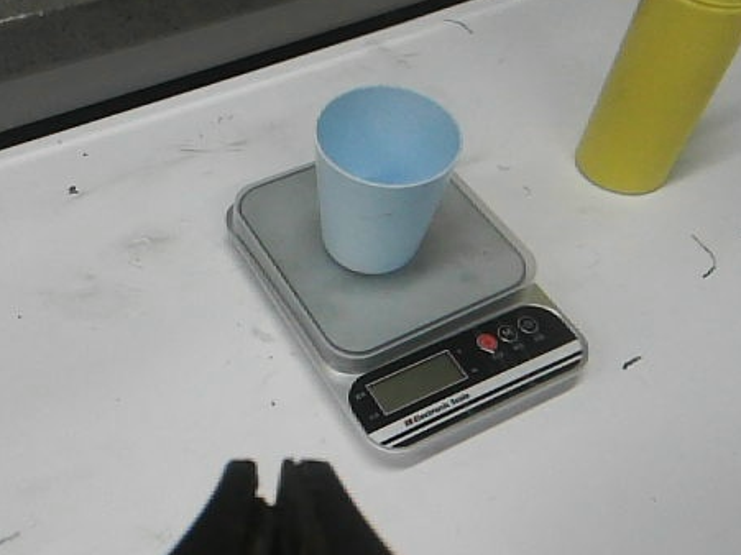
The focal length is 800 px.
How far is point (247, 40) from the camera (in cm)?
61.6
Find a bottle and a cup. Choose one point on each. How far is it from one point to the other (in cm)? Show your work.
Bottle: at (689, 25), depth ≈ 45.5 cm
Cup: at (386, 140), depth ≈ 45.0 cm
Difference across the image ≈ 18.1 cm
Depth difference = 45.5 - 45.0 = 0.5 cm
Straight-line distance = sqrt(difference across the image^2 + depth difference^2) = sqrt(18.1^2 + 0.5^2) = 18.1 cm
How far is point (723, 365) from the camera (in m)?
0.479
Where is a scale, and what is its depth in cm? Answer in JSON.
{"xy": [429, 350], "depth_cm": 45.2}
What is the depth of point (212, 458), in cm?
43.4
